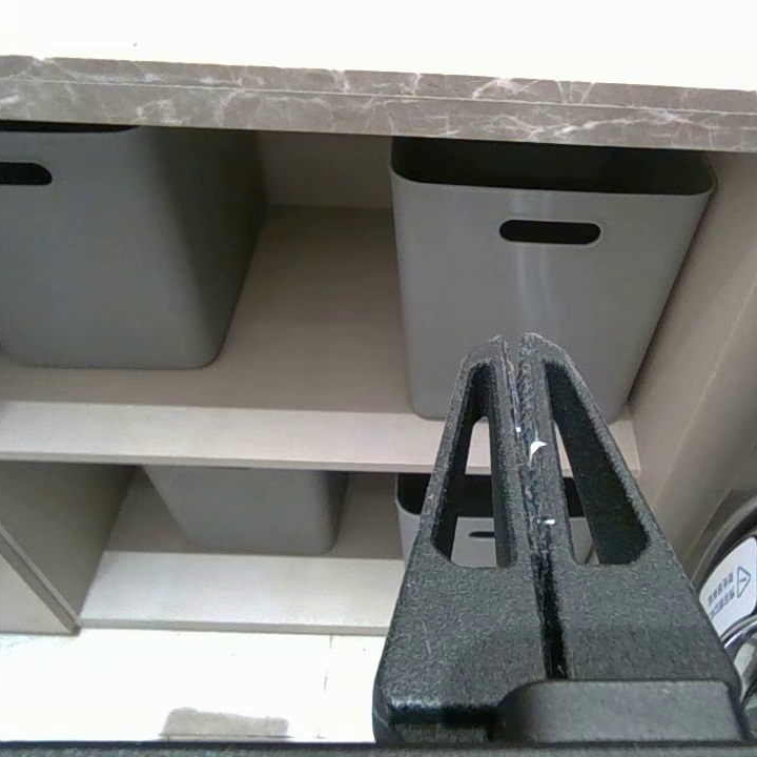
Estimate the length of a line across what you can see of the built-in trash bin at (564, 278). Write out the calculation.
True size ≈ 23.1 cm
Endpoints: (401, 277), (674, 279)
Size in the image = sqrt((674 - 401)^2 + (279 - 277)^2) = 273 px
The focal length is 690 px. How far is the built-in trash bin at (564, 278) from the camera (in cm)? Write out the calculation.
Depth = focal length * true size / size in the image = 690 * 23.1 / 273 = 58.4 cm
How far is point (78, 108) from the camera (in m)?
0.37
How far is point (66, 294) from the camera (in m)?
0.67
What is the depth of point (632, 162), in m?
0.55
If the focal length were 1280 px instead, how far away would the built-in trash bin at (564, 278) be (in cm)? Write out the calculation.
Depth = focal length * true size / size in the image = 1280 * 23.1 / 273 = 108.3 cm
